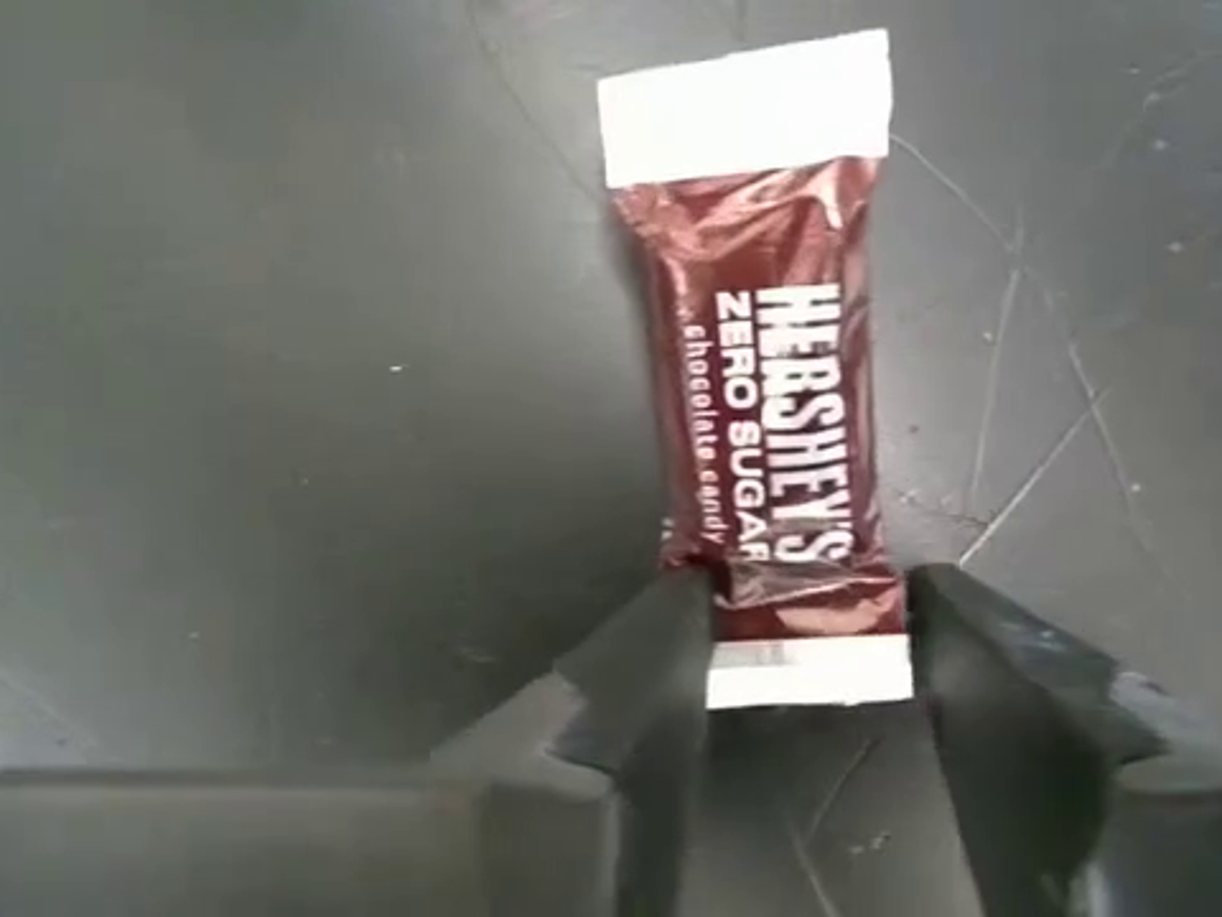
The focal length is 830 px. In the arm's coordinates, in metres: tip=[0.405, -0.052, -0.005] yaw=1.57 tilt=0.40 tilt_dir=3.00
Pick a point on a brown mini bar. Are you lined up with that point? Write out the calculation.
Brown mini bar: at (767, 383)
Going straight down, the gripper lands at: (806, 602)
Error right in the picture ≈ -0.007 m
Error up in the picture ≈ 0.027 m
Picture right, in the arm's axes = (cos(yaw), sin(yaw)) = (cos(1.57), sin(1.57)) = (0.001, 1.000)
Picture up, in the arm's axes = (-sin(yaw), cos(yaw)) = (-1.000, 0.001)
Move = error right * picture right + error up * picture up = -0.007 * (0.001, 1.000) + 0.027 * (-1.000, 0.001) = (-0.027, -0.007) m
Target = tip + move = (0.405, -0.052) + (-0.027, -0.007) = (0.378, -0.059) m
Distance to move = sqrt((-0.027)^2 + (-0.007)^2) = 0.028 m
Lined up (within 0.02 m)? 0.028 >= 0.02, so no
